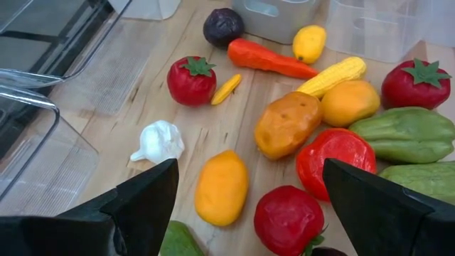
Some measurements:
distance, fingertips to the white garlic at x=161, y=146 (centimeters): 18.0
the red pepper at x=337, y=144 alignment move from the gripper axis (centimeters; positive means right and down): 9.9, 3.8
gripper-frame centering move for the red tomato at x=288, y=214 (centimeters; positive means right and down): 4.2, 8.7
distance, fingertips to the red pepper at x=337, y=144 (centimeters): 15.9
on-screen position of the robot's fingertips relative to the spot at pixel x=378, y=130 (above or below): below
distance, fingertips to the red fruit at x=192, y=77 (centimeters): 21.3
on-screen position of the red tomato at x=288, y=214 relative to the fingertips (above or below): below
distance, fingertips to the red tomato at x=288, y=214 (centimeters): 12.1
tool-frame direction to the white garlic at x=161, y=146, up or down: down
